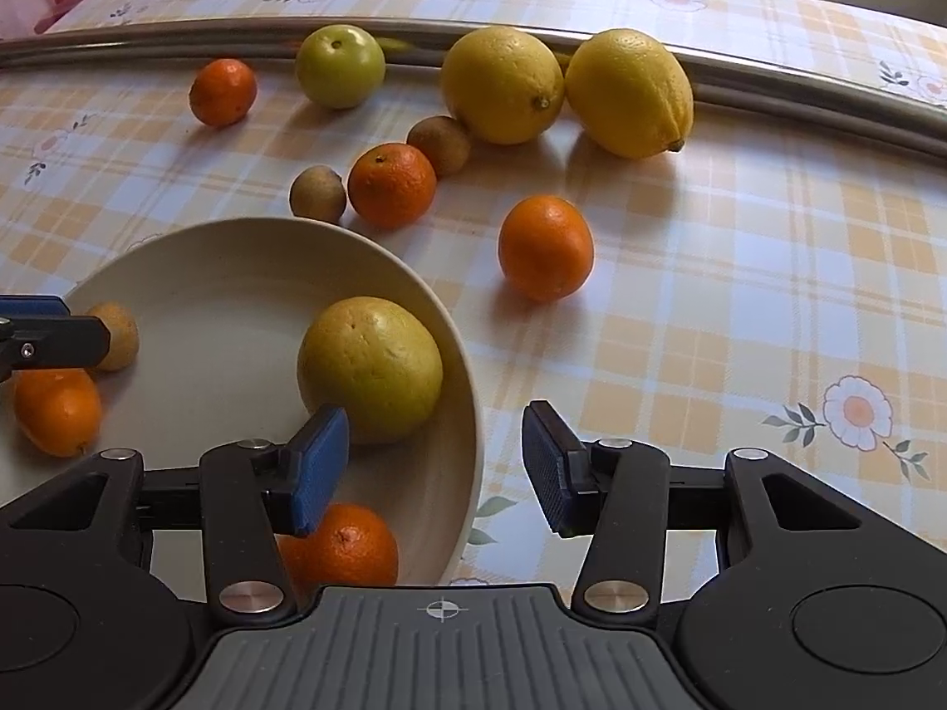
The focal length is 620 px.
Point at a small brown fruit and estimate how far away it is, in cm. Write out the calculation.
Location: (447, 144)
Endpoints: (423, 120), (463, 167)
Apparent size = sqrt((463 - 423)**2 + (167 - 120)**2) = 62 px
Real size ~ 2.8 cm
Distance = focal length * real size / apparent size = 620 * 2.8 / 62 = 28.0 cm
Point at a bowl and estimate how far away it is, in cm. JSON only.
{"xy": [221, 298], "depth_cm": 25.1}
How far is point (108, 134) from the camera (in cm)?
36.0
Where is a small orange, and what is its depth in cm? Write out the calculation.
Location: (544, 246)
Endpoints: (510, 212), (582, 284)
Apparent size = sqrt((582 - 510)**2 + (284 - 212)**2) = 102 px
Real size ~ 3.8 cm
Distance = focal length * real size / apparent size = 620 * 3.8 / 102 = 23.1 cm
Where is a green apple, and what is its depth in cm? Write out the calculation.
Location: (341, 62)
Endpoints: (296, 66), (385, 66)
Apparent size = 385 - 296 = 89 px
Real size ~ 4.7 cm
Distance = focal length * real size / apparent size = 620 * 4.7 / 89 = 32.7 cm
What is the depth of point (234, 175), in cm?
31.3
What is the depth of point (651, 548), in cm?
6.6
